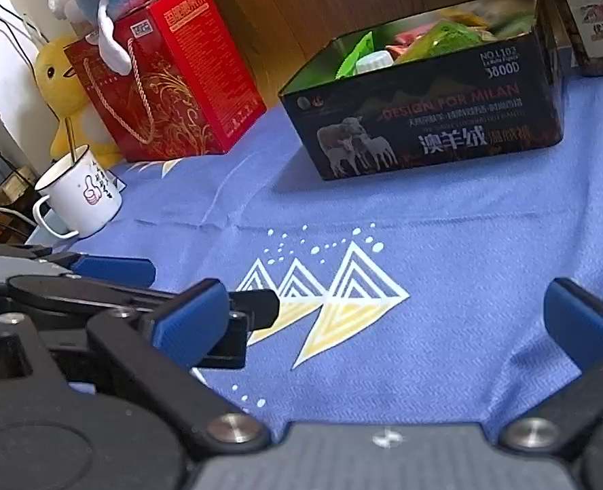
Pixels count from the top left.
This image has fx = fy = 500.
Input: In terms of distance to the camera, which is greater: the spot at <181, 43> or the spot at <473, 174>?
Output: The spot at <181, 43>.
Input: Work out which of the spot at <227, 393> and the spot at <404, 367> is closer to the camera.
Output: The spot at <404, 367>.
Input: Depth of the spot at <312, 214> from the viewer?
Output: 392 millimeters.
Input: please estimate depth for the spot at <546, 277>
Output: 235 millimeters.
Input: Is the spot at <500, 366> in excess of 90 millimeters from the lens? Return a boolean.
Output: True
